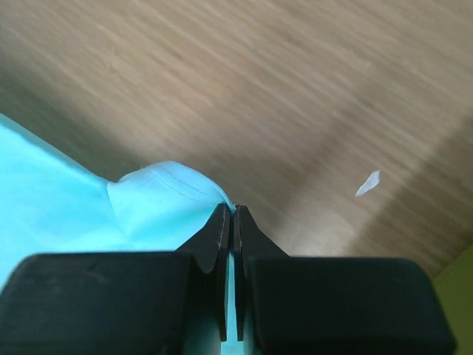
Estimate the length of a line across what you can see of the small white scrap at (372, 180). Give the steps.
True size: about 2.8 cm
Edge pixels: (360, 195), (380, 172)
Size in the image = sqrt((380 - 360)^2 + (195 - 172)^2) = 30 px
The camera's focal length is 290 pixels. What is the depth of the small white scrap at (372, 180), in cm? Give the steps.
Depth = focal length * true size / size in the image = 290 * 2.8 / 30 = 27.1 cm
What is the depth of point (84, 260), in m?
0.034
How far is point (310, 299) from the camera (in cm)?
3.1
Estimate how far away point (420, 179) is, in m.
0.259
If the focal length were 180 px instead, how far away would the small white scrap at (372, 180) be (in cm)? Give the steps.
Depth = focal length * true size / size in the image = 180 * 2.8 / 30 = 16.8 cm
